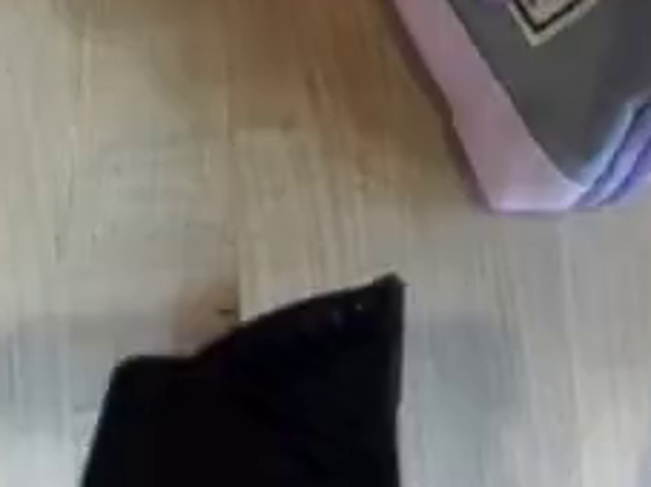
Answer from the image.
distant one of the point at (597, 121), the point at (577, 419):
point at (577, 419)
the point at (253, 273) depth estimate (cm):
29.4
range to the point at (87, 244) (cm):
29.2
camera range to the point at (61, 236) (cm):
29.2
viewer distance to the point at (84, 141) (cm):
29.7
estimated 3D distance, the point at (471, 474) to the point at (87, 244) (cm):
12.4
